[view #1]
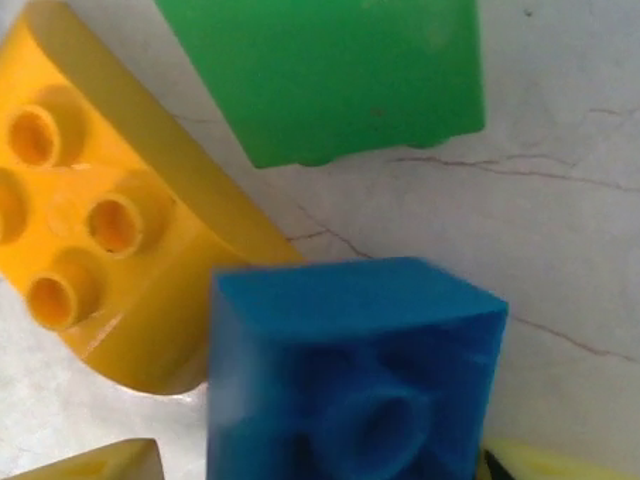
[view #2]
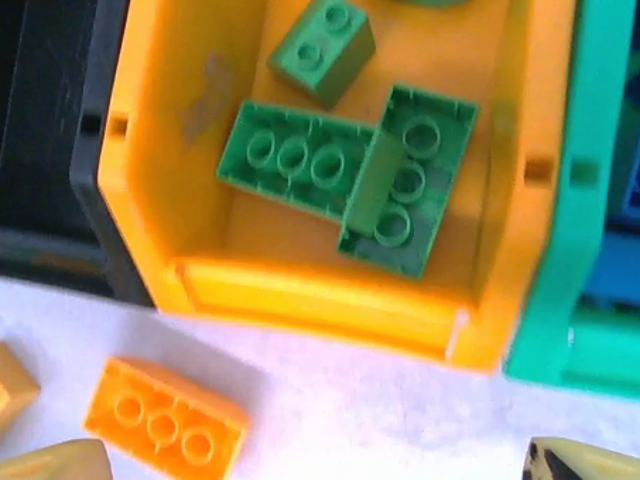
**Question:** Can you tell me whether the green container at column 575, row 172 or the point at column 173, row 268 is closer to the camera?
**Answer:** the green container at column 575, row 172

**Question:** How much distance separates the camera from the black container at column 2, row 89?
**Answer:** 25.4 cm

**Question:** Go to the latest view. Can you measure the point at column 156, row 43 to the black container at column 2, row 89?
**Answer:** 13.6 cm

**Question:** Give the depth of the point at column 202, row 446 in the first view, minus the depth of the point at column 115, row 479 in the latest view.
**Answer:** -13.1 cm

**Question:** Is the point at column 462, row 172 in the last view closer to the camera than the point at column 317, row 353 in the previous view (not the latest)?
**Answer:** no

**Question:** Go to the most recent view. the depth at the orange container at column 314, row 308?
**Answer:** 18.2 cm

